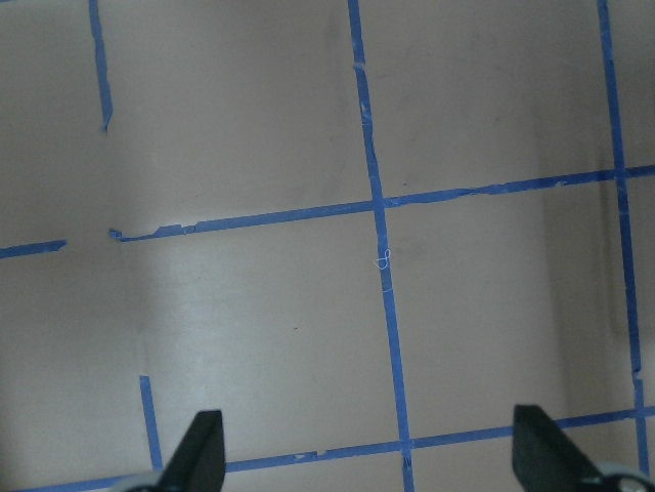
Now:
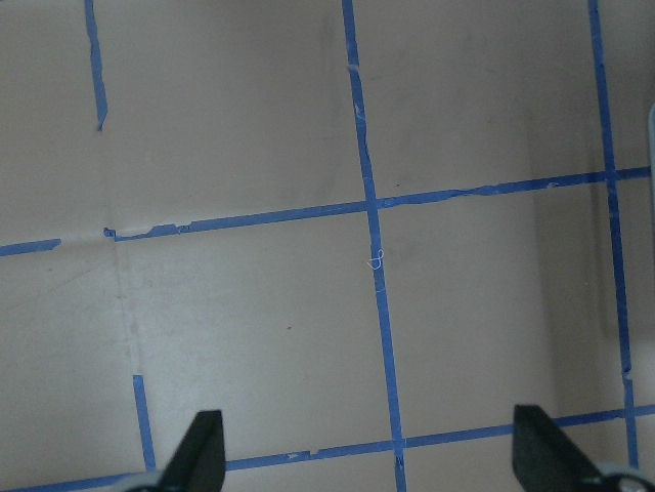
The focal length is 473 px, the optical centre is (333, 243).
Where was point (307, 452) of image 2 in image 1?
[314, 453]
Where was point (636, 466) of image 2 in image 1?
[646, 467]
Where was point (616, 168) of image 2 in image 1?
[626, 166]
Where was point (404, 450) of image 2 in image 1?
[412, 451]
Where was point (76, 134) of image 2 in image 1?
[81, 135]
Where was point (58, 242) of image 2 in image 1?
[64, 243]
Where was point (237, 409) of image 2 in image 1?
[244, 410]
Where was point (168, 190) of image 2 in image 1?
[173, 190]
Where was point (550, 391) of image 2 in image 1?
[559, 391]
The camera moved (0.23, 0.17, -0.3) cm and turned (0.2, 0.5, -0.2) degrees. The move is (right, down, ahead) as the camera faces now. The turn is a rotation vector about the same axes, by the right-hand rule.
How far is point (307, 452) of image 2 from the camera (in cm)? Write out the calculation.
Match in image 1: (314, 453)
Lens distortion: small
With the camera's turn undone = (314, 453) rotated by (-0.2, -0.5, 0.2) degrees = (309, 455)
Parallax in y = 455 - 452 = 3 px, too small to triangulate
Depth ≈ 47.0 cm
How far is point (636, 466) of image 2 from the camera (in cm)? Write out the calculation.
Match in image 1: (646, 467)
Lens distortion: small
With the camera's turn undone = (646, 467) rotated by (-0.2, -0.5, 0.2) degrees = (640, 469)
Parallax in x = 640 - 636 = 4 px, too small to triangulate
Depth ≈ 48.0 cm
